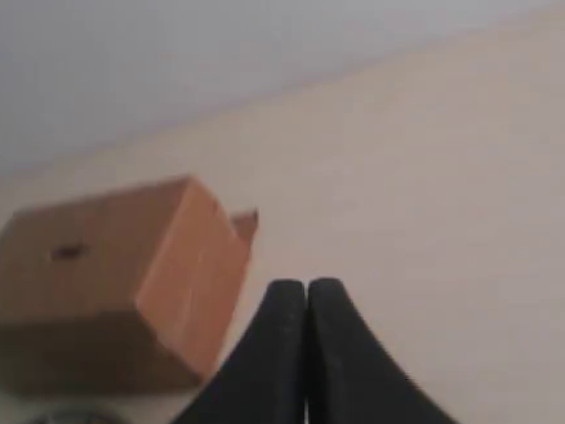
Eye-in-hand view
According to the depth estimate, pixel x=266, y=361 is nine centimetres from the camera.
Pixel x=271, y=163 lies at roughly seventy centimetres from the camera.
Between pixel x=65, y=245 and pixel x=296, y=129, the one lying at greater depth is pixel x=296, y=129.
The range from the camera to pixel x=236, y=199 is sixty-eight centimetres.
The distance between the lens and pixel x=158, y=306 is forty-five centimetres.
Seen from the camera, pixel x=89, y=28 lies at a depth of seventy-three centimetres.
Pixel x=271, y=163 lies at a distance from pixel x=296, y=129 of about six centimetres.
